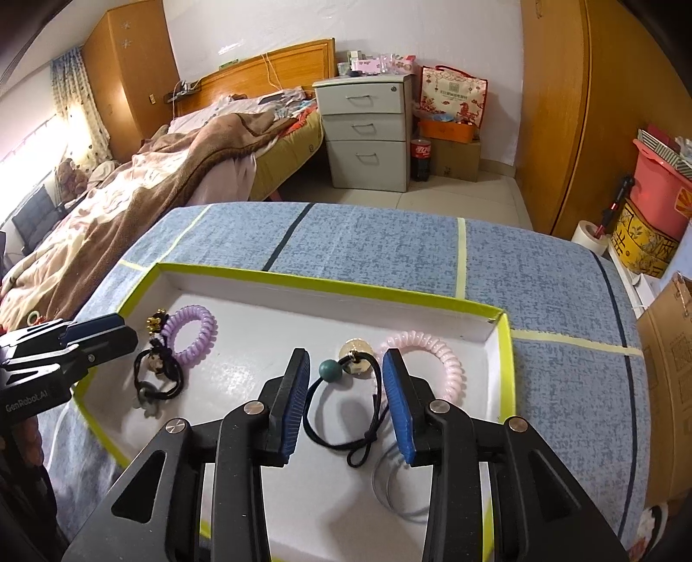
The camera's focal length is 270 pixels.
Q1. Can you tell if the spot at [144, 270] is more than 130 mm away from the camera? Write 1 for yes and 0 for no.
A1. 1

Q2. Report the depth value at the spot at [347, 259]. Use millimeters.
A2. approx. 210 mm

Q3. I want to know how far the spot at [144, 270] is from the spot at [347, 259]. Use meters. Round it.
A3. approx. 0.25 m

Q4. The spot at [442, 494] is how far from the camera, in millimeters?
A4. approx. 45 mm

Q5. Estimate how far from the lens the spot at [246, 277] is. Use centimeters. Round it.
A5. approx. 18 cm

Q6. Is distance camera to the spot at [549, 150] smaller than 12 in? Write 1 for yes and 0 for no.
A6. 0

